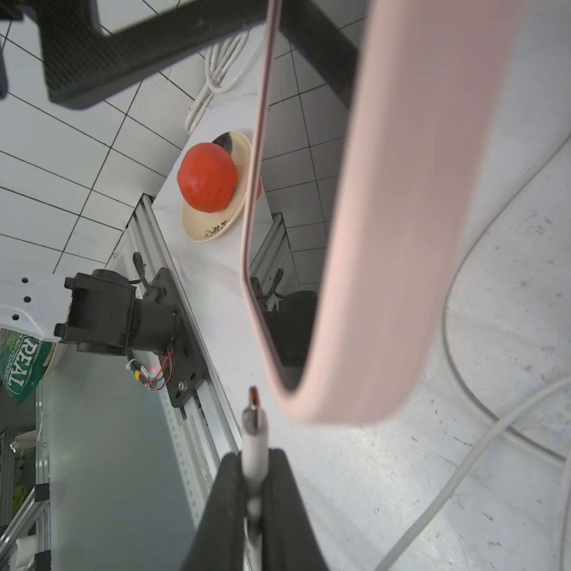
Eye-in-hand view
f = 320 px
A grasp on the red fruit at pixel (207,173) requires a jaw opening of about 7.3 cm.
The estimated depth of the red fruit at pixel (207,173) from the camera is 40.7 cm.
